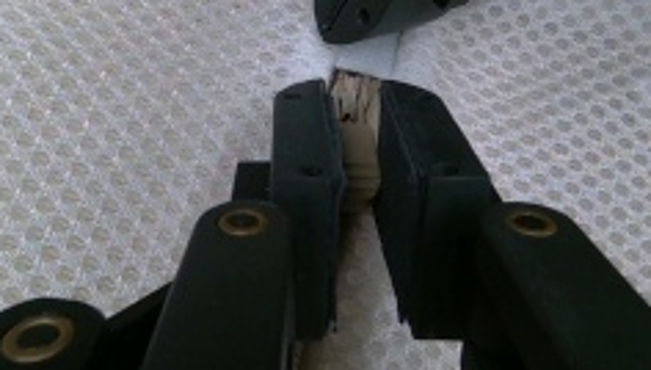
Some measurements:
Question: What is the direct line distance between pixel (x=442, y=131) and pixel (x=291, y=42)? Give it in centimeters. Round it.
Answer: 5 centimetres

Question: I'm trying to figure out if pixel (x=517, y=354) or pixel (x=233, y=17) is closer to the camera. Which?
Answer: Should be pixel (x=517, y=354).

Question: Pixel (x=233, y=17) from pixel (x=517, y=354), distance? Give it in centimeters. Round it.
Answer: About 9 centimetres, straight-line.

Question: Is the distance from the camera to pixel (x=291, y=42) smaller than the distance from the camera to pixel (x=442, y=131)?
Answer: No

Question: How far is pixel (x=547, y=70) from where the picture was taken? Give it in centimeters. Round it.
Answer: Close to 13 centimetres.

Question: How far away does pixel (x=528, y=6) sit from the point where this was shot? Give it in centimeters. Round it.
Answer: The depth is 14 centimetres.

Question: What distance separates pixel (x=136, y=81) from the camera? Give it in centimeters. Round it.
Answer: Close to 12 centimetres.

